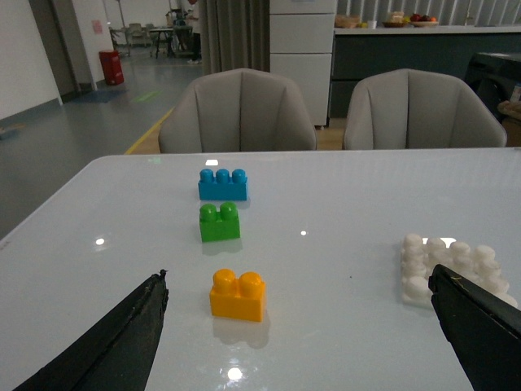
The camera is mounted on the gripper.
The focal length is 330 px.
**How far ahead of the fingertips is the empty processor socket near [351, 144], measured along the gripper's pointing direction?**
I don't see an empty processor socket.

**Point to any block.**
[238, 295]

